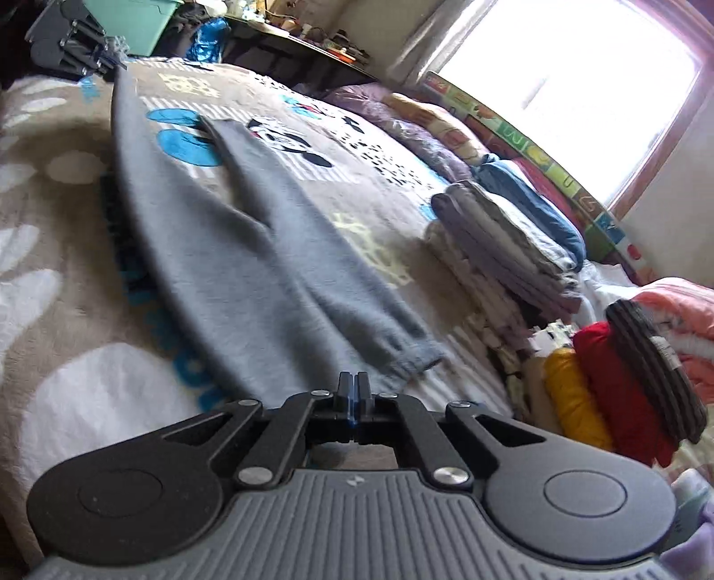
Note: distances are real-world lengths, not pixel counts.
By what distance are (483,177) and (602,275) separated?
0.691 meters

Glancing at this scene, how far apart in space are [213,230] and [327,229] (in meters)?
0.143

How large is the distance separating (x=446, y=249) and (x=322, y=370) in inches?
14.10

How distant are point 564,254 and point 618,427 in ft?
1.072

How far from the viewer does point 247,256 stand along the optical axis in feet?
0.901

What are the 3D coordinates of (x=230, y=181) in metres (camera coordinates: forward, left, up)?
(0.357, 0.146, 0.143)

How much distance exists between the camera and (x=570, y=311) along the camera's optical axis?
0.409 meters

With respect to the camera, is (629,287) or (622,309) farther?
(629,287)

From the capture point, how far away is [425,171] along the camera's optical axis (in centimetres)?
109.6

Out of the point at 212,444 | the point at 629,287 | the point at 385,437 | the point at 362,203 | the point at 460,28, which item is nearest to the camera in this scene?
the point at 212,444

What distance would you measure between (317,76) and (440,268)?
212.1 cm

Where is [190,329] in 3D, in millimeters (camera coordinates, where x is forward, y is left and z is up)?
(199, 106, -17)

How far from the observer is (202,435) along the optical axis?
2.91 inches

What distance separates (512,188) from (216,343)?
1246 millimetres

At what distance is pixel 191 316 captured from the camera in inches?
8.06

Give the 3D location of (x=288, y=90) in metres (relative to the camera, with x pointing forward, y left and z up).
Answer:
(1.012, 0.235, 0.765)

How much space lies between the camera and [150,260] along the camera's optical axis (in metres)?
0.209

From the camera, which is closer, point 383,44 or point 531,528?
point 531,528

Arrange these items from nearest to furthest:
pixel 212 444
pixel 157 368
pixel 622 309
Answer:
pixel 212 444 < pixel 157 368 < pixel 622 309

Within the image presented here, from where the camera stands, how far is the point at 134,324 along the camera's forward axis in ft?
0.610

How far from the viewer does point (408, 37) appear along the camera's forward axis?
4.780ft

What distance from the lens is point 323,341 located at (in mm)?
247

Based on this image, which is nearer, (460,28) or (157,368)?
(157,368)
